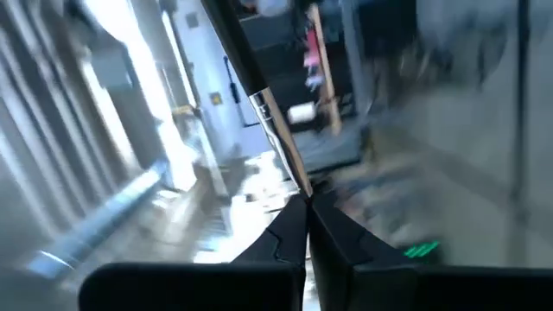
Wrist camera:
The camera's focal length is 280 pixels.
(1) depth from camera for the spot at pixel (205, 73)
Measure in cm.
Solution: The spot at pixel (205, 73) sits about 351 cm away.
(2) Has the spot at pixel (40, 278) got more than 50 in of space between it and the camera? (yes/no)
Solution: Yes
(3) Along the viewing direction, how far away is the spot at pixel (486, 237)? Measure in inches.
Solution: 82 in.
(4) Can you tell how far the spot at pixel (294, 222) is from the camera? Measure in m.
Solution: 0.08 m from the camera.
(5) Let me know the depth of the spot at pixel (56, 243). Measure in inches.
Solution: Its depth is about 80 in.
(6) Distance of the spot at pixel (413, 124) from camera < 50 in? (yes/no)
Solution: No
